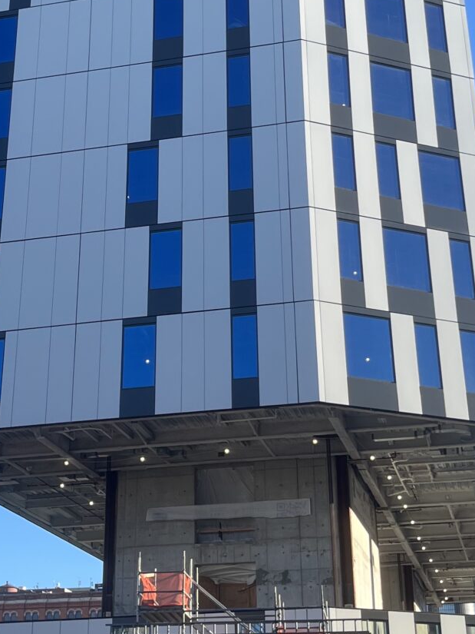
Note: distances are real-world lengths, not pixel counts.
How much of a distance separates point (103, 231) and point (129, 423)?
7.18m

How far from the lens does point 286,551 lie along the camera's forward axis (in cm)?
4653

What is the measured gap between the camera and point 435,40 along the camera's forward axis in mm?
50094

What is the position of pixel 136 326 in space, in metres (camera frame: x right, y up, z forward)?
(-3.55, -0.32, 44.34)

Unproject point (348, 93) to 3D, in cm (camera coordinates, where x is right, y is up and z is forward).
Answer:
(422, 844, 4714)

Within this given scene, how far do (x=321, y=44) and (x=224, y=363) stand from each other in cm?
1299

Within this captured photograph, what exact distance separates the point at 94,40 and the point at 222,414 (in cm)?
1608

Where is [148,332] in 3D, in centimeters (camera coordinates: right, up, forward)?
(-310, -50, 4412)

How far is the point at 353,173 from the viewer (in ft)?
151

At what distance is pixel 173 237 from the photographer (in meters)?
45.3

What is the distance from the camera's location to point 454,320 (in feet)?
151

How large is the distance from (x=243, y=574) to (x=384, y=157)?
16065 mm

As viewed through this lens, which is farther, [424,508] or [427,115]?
[424,508]

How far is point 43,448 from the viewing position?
47.4 meters

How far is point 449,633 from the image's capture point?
45.4m

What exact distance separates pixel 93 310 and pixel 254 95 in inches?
393

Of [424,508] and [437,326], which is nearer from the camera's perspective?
[437,326]

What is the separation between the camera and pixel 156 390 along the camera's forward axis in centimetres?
4319

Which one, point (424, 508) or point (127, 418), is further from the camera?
point (424, 508)

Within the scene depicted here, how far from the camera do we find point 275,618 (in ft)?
139

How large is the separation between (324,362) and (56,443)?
10.8 m
